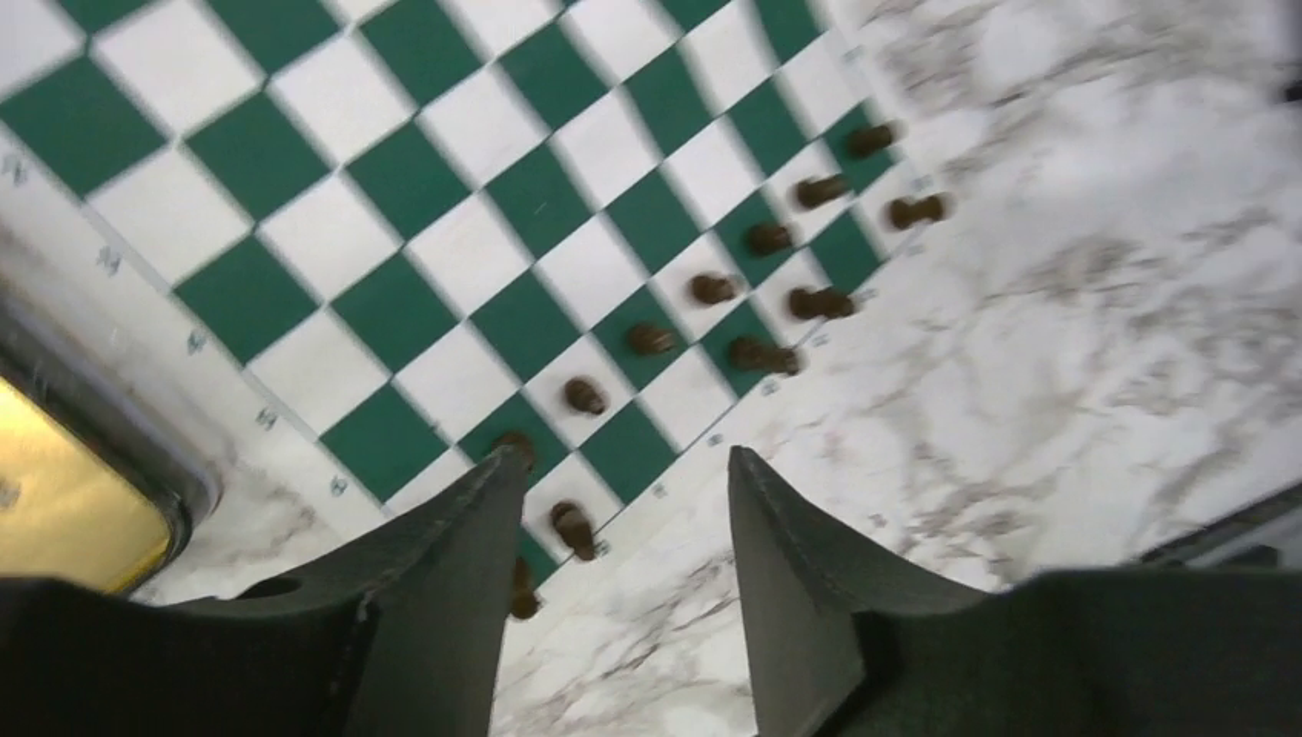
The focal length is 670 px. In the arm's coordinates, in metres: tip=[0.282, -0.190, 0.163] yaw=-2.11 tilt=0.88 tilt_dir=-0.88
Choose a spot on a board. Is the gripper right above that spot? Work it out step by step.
Board: at (409, 188)
Spot straight below the gripper: (509, 402)
Gap right in the picture ≈ -0.039 m
Gap up in the picture ≈ 0.087 m
Picture right, in the arm's axes = (cos(yaw), sin(yaw)) = (cos(-2.11), sin(-2.11)) = (-0.513, -0.858)
Picture up, in the arm's axes = (-sin(yaw), cos(yaw)) = (0.858, -0.513)
Move = gap right × picture right + gap up × picture up = -0.039 × (-0.513, -0.858) + 0.087 × (0.858, -0.513) = (0.095, -0.011) m
New position = tip + move = (0.282, -0.190) + (0.095, -0.011) = (0.377, -0.201) m
Distance to move = √(0.095² + (-0.011)²) = 0.096 m
Lined up (within 0.02 m)? 0.096 ≥ 0.02, so no
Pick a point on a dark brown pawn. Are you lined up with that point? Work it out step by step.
Dark brown pawn: at (571, 525)
Spot straight below the gripper: (509, 402)
Gap right in the picture ≈ 0.021 m
Gap up in the picture ≈ -0.050 m
Picture right, in the arm's axes = (cos(yaw), sin(yaw)) = (cos(-2.11), sin(-2.11)) = (-0.513, -0.858)
Picture up, in the arm's axes = (-sin(yaw), cos(yaw)) = (0.858, -0.513)
Move = gap right × picture right + gap up × picture up = 0.021 × (-0.513, -0.858) + (-0.050) × (0.858, -0.513) = (-0.054, 0.008) m
New position = tip + move = (0.282, -0.190) + (-0.054, 0.008) = (0.228, -0.182) m
Distance to move = √((-0.054)² + 0.008²) = 0.055 m
Lined up (within 0.02 m)? 0.055 ≥ 0.02, so no
